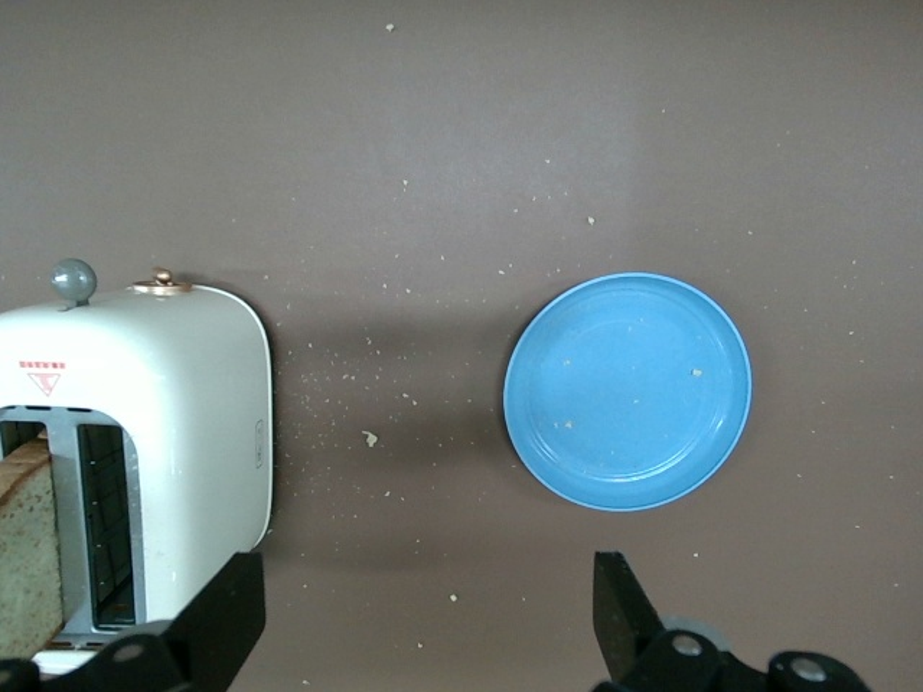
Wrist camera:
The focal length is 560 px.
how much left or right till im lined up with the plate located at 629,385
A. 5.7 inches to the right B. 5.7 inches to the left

A. 5.7 inches to the right

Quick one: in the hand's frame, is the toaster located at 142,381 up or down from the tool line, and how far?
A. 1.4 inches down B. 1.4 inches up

B. 1.4 inches up

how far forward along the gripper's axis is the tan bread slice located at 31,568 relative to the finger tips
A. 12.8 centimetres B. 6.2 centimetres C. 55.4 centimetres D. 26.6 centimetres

A. 12.8 centimetres

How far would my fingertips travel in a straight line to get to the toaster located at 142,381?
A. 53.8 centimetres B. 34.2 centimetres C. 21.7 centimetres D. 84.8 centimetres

C. 21.7 centimetres

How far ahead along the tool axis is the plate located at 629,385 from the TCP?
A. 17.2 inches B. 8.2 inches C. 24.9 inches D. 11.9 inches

D. 11.9 inches

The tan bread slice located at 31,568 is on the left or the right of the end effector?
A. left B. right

A. left

